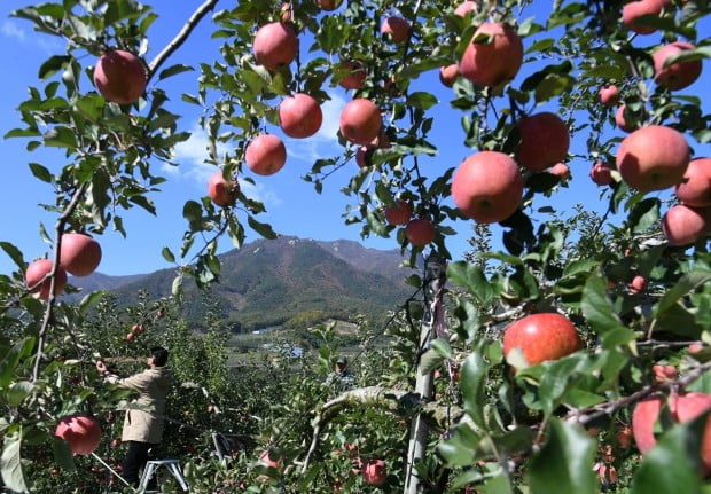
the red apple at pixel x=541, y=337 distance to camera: 91 cm
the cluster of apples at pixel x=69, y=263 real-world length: 16 cm
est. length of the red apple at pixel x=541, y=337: 10 cm
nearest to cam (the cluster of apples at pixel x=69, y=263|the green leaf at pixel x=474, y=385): the green leaf
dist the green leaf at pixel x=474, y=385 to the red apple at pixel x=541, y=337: 15 cm
